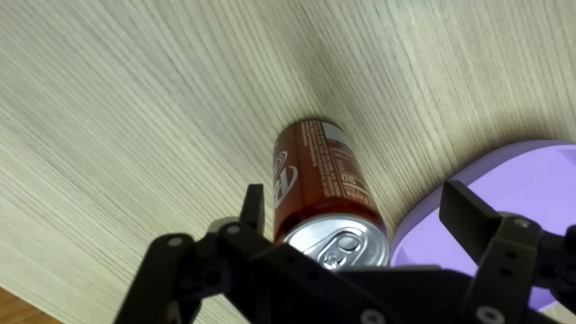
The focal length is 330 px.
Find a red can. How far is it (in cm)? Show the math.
Position in the image: (310, 176)
Edge pixels: (273, 194), (370, 193)
Apparent span = sqrt((370 - 273)^2 + (194 - 193)^2) = 97 px
Actual span: about 5.2 cm
Depth = focal length * actual span / apparent span = 330 * 5.2 / 97 = 17.7 cm
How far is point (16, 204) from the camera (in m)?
0.259
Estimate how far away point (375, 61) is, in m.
0.213
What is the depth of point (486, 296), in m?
0.074
